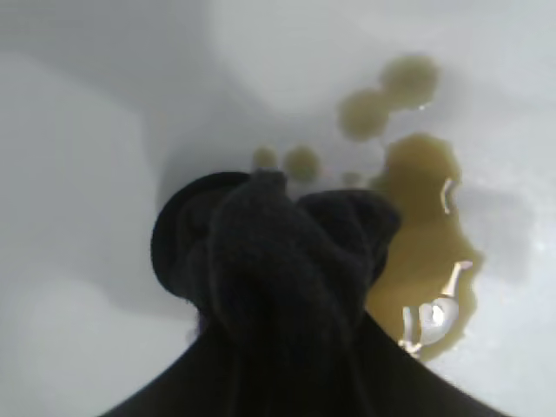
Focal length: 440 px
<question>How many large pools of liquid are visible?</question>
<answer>One large pool</answer>
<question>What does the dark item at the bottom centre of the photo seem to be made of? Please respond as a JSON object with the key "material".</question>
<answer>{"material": "fabric"}</answer>
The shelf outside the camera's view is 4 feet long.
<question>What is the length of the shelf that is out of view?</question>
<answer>4 feet</answer>
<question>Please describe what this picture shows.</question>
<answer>A dark, cloth-like item is seen in front of a pale surface, with a brownish spill and several smaller drops beside it.</answer>
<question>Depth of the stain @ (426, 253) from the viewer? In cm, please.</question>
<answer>13 centimetres</answer>
